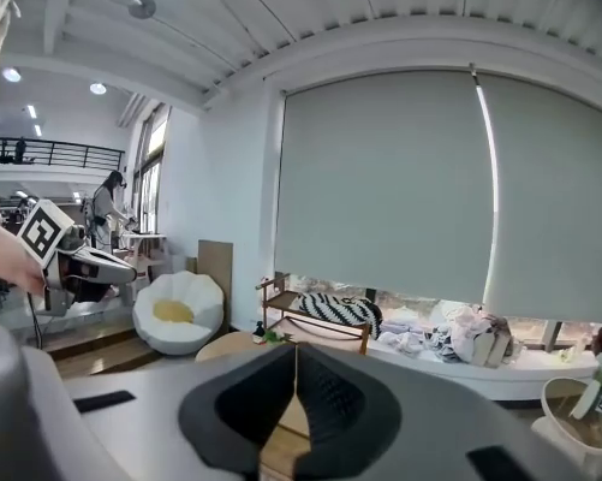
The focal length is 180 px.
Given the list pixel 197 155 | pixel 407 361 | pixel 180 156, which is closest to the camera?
pixel 407 361

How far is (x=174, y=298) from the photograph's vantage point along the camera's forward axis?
1629 millimetres

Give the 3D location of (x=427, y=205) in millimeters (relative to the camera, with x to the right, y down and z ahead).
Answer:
(847, -252, 1089)

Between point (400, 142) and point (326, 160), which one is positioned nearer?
point (400, 142)

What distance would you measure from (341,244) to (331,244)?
0.09 m

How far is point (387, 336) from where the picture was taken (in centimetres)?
113.2

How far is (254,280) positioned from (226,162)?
123.3cm

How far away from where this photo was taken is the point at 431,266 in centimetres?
107.4

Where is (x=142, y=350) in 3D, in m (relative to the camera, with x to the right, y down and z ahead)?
(-1.378, 0.919, 1.097)

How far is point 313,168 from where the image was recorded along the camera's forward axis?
1504 mm

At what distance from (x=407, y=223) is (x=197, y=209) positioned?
2.17 metres

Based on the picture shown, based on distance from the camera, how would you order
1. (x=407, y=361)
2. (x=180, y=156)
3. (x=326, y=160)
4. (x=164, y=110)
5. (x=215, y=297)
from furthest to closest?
1. (x=164, y=110)
2. (x=180, y=156)
3. (x=215, y=297)
4. (x=326, y=160)
5. (x=407, y=361)

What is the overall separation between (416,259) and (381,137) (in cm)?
91.6

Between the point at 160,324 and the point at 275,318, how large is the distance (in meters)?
1.03

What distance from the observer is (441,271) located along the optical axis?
1.04 meters

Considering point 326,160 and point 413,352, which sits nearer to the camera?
point 413,352

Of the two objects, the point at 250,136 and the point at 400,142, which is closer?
the point at 400,142

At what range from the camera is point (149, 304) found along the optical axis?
54.60 inches

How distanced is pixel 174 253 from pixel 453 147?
331.9cm

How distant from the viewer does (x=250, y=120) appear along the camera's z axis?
159.3cm

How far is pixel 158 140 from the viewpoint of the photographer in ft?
11.79

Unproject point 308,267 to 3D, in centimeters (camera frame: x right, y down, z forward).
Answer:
(6.1, 23.0, 153.4)

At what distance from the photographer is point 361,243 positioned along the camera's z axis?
4.319 ft
